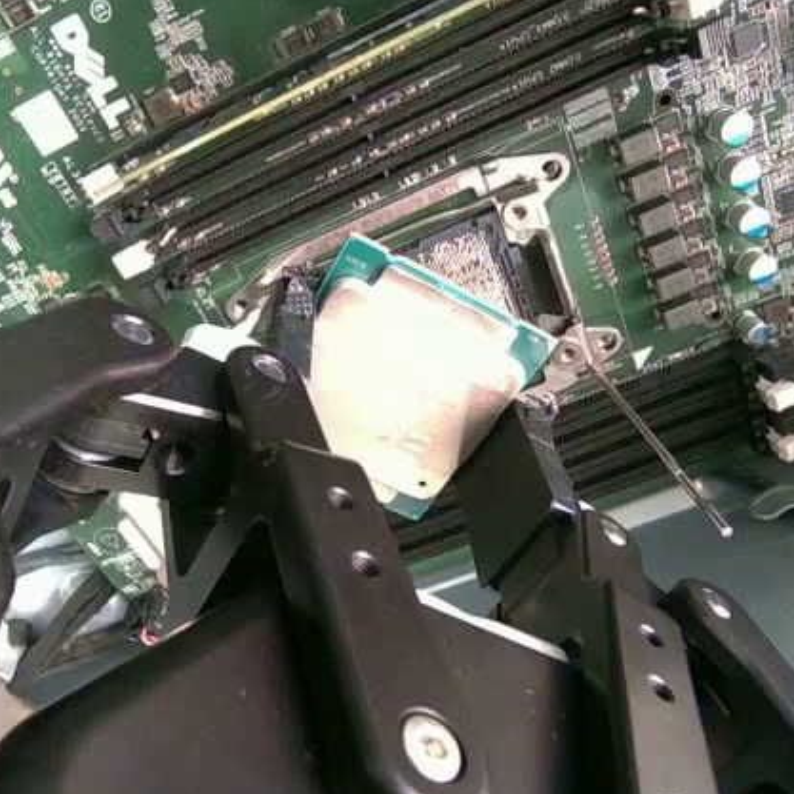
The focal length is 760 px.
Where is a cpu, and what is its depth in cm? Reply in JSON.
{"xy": [417, 370], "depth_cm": 14.6}
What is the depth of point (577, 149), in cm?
19.8
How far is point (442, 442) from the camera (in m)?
0.15
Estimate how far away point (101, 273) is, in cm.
21.4
